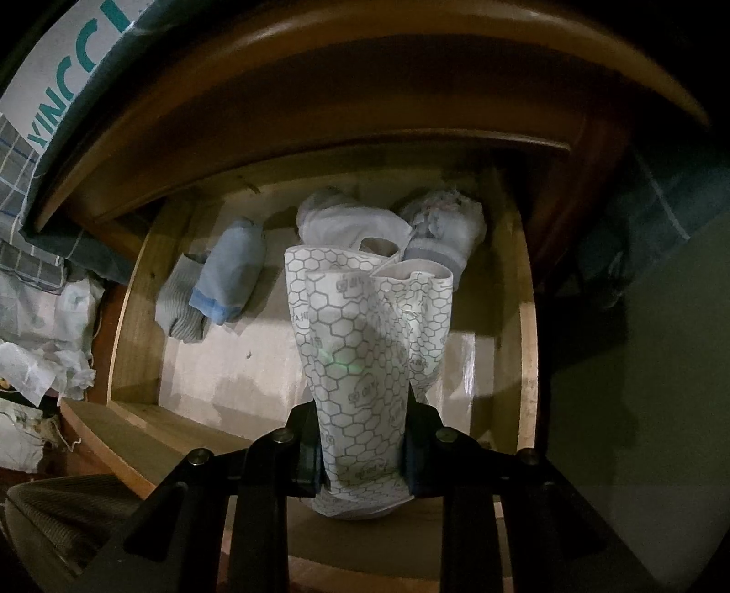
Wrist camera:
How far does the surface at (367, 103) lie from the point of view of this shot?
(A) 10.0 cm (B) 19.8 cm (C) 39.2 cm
(A)
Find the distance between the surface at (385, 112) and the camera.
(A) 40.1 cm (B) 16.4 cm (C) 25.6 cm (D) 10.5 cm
(D)
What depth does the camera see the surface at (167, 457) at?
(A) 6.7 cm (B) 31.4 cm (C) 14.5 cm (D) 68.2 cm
(C)
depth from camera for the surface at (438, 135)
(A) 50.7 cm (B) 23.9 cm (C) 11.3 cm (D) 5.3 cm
(C)
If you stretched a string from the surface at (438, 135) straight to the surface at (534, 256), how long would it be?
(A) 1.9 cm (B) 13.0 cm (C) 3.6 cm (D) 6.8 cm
(B)
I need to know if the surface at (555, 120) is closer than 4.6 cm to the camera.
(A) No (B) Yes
(A)
